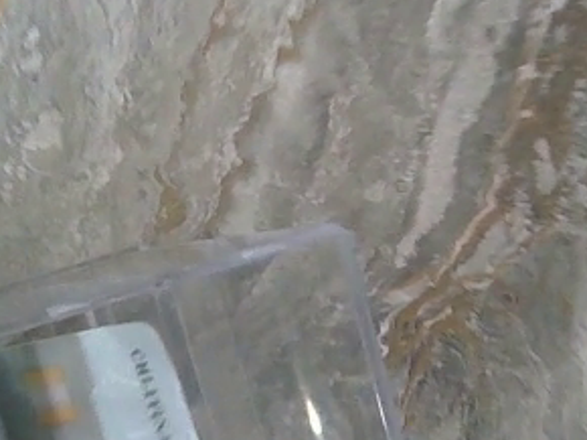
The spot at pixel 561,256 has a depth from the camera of 23.9 cm.
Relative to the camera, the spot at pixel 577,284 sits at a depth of 24.1 cm.
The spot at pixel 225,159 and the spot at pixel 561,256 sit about 11.0 cm from each other.
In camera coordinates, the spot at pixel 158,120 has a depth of 19.4 cm.
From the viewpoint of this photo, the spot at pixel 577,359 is 24.1 cm away.
